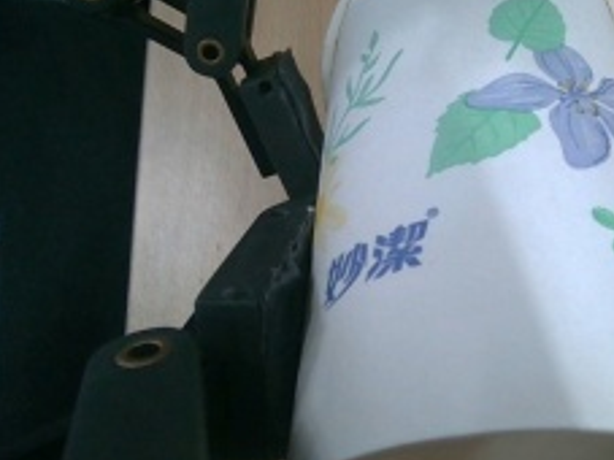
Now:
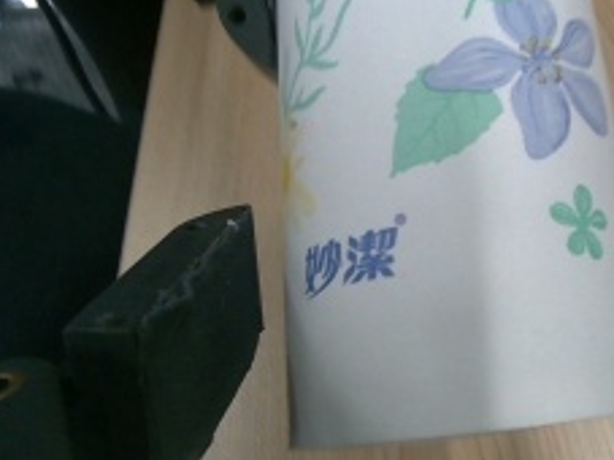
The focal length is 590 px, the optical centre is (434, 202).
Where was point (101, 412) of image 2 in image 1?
on the gripper
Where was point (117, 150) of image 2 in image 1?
[119, 71]
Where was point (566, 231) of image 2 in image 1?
moved
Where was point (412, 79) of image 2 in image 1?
moved
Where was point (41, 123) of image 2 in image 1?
[35, 35]
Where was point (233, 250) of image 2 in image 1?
on the gripper
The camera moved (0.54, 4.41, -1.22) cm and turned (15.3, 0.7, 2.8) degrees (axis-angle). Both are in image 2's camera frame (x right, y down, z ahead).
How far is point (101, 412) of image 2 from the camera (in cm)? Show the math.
In image 1: it moves with the camera, so can't triangulate
Depth ≈ 6.5 cm
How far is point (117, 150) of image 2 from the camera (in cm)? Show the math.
In image 1: (119, 71)
Lens distortion: small
Corrected for the turn = (119, 71) rotated by (-15.3, -0.7, -2.8) degrees = (114, 246)
Disparity in y = 246 − 150 = 96 px
Pixels from centre = 246 − 202 = 44 px
Depth = (focal length × move down − pixels from centre × move ahead) ÷ disparity = (590 × 4.41 − 44 × (-1.22)) ÷ 96 = (2601.9 − (-53.68)) ÷ 96 = 2655.58 ÷ 96 = 27.7 cm
